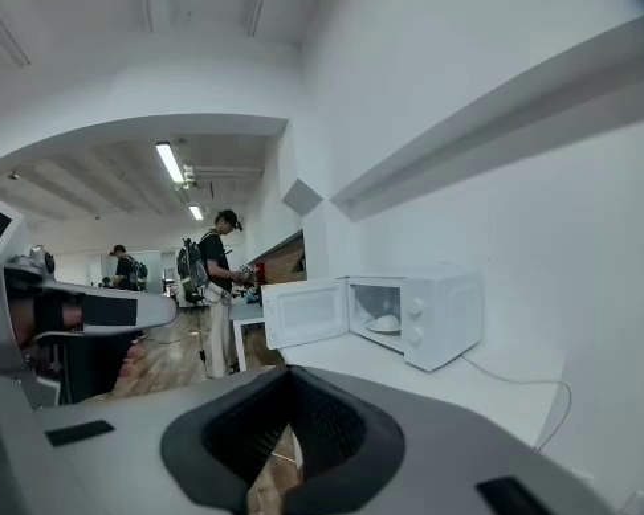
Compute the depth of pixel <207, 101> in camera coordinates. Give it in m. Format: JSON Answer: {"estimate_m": 1.05}
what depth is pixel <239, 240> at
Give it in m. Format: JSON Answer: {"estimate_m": 4.86}
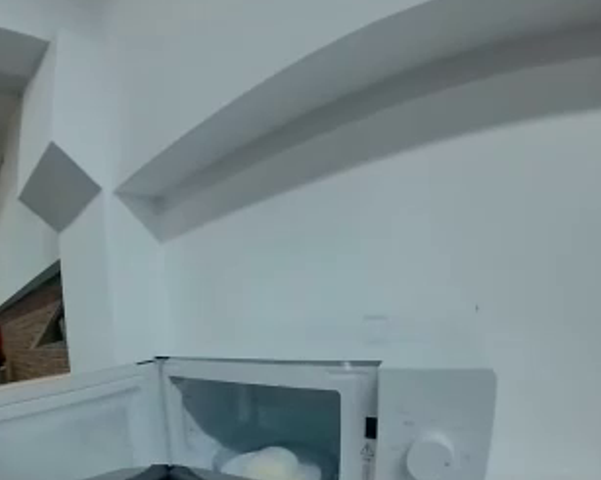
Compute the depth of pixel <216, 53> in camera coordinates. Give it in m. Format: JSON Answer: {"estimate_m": 0.62}
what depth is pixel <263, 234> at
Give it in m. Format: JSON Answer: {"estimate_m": 0.70}
